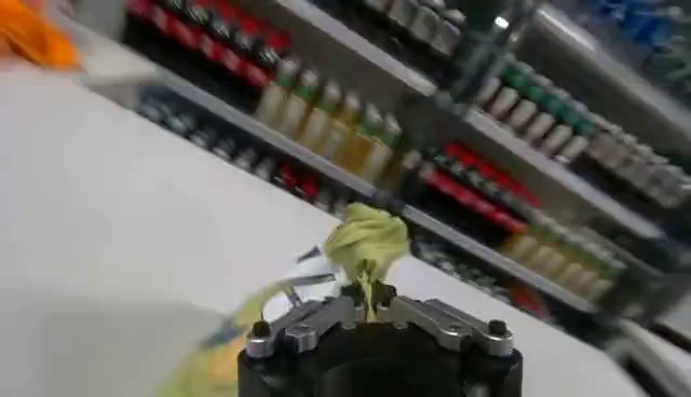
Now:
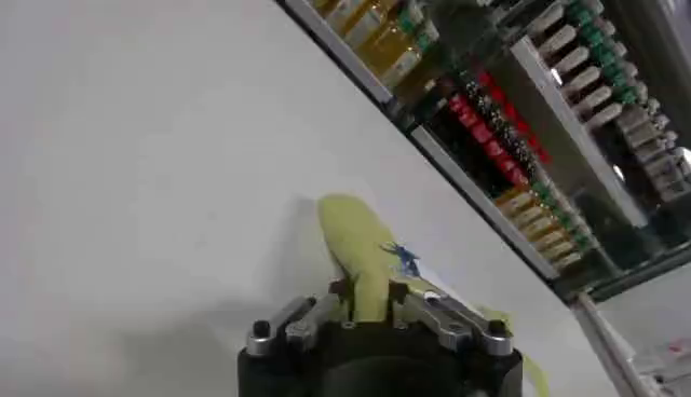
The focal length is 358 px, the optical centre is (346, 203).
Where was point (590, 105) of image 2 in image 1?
[552, 144]
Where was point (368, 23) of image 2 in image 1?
[337, 137]
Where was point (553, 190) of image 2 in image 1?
[554, 225]
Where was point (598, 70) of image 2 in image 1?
[550, 116]
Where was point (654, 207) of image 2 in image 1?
[658, 214]
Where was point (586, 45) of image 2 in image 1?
[530, 98]
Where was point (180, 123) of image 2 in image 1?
[177, 334]
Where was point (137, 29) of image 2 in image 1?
[139, 270]
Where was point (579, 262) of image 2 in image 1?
[612, 288]
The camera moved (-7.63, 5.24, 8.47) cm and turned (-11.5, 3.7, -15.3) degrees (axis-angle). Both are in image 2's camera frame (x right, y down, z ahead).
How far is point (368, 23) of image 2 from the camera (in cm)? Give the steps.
Match in image 1: (337, 137)
Lens distortion: small
Corrected for the turn = (337, 137) rotated by (11.5, -3.7, 15.3) degrees = (342, 56)
Parallax in y = 56 - 23 = 33 px
Pixels from centre = 56 - 203 = -147 px
Depth = (focal length * move down - pixels from centre * move ahead) / parallax = (358 * 5.24 - (-147) * 8.47) / 33 = (1875.92 - (-1245.09)) / 33 = 3121.01 / 33 = 94.6 cm
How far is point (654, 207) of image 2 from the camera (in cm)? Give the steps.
Match in image 1: (658, 214)
Lens distortion: small
Corrected for the turn = (658, 214) rotated by (11.5, -3.7, 15.3) degrees = (614, 219)
Parallax in x = 614 - 654 = -40 px
Pixels from centre = 614 - 346 = 268 px
Depth = (focal length * move right - pixels from centre * move ahead) / parallax = (358 * (-7.63) - 268 * 8.47) / (-40) = (-2731.54 - 2269.96) / (-40) = -5001.5 / (-40) = 125.0 cm
